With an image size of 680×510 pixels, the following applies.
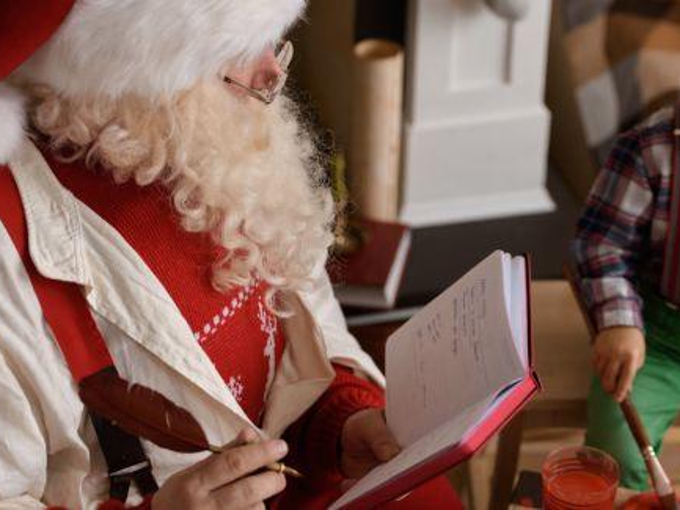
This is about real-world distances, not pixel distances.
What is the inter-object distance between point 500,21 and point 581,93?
0.72 feet

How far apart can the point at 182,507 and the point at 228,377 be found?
0.20 meters

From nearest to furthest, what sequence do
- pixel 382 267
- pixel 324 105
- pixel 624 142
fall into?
pixel 624 142 → pixel 382 267 → pixel 324 105

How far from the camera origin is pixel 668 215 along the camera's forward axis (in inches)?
71.6

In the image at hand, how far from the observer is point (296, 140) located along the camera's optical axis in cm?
151

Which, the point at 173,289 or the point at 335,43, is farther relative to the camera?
the point at 335,43

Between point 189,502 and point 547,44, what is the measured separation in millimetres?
1810

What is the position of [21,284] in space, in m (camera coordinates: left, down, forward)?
(0.31, 0.03, 1.25)

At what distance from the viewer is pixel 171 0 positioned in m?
1.22

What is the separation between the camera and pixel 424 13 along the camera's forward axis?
98.5 inches

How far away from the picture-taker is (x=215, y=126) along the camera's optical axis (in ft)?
4.36

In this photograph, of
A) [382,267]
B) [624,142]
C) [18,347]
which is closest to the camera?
[18,347]

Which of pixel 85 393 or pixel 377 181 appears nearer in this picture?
pixel 85 393

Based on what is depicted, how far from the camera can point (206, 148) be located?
1.32 meters

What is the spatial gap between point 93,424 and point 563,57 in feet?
5.58

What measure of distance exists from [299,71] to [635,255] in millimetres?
1321

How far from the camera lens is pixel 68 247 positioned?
50.0 inches

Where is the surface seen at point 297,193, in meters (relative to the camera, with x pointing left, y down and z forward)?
(0.05, -0.07, 1.46)

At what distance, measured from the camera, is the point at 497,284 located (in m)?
1.24

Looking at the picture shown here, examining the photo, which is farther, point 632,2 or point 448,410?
point 632,2

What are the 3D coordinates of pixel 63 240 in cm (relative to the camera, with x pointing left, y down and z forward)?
(27, -1, 127)

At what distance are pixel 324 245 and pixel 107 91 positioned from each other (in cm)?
37

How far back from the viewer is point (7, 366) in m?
1.26
